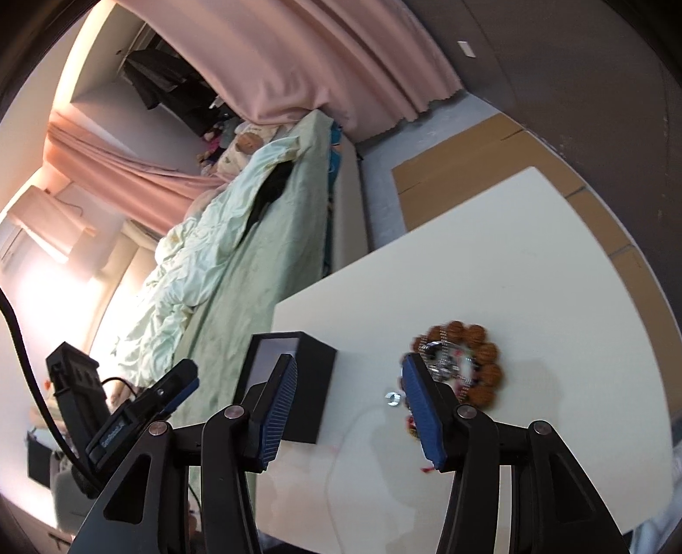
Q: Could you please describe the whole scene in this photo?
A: A black gripper with blue pads reaches over a white table holding a brown beaded bracelet, some silvery jewellery and an open black box. Behind the table is a bed with pale green covers, along with pink curtains. Another black device with a cable is visible at the left.
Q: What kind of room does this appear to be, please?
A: A bedroom
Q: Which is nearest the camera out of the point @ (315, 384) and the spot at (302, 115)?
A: the point @ (315, 384)
